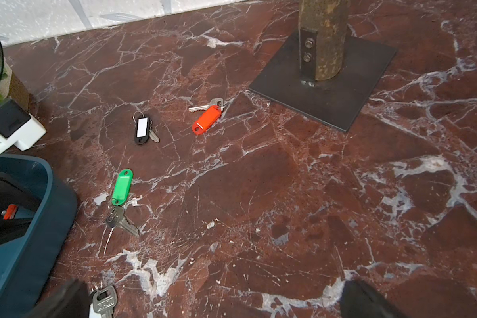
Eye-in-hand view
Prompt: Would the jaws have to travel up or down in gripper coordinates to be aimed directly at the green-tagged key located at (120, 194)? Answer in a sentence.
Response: You'd move down.

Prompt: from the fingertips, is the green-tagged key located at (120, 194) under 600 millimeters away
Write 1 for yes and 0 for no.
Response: 1

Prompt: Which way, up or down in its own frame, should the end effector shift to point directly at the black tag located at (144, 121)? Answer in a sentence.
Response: Go down.

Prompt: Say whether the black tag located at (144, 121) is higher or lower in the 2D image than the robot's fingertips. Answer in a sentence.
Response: In the 2D image, the black tag located at (144, 121) appears higher than the robot's fingertips.

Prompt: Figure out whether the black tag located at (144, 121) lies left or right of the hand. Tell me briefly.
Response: Going by the photo, left.

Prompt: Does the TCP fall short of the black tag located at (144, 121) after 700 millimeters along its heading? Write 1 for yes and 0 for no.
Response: 0

